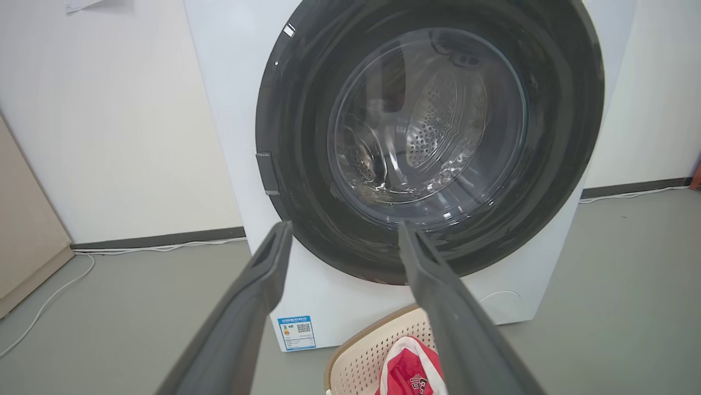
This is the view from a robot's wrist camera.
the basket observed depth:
519 mm
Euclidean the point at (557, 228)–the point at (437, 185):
274 mm
